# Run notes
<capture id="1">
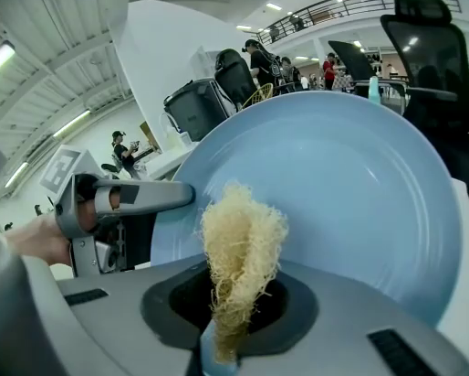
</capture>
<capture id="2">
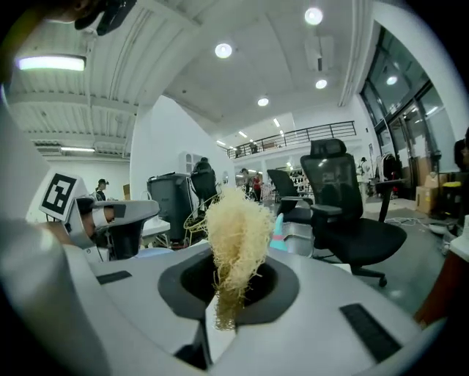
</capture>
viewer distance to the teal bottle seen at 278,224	32.2 centimeters.
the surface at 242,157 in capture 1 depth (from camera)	15.8 centimeters.
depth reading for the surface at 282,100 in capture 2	447.8 centimeters.
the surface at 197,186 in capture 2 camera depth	149.6 centimeters.
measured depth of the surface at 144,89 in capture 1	123.1 centimeters.
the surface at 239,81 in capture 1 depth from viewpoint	103.0 centimeters.
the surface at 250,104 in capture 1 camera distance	111.5 centimeters.
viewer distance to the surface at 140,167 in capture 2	138.7 centimeters.
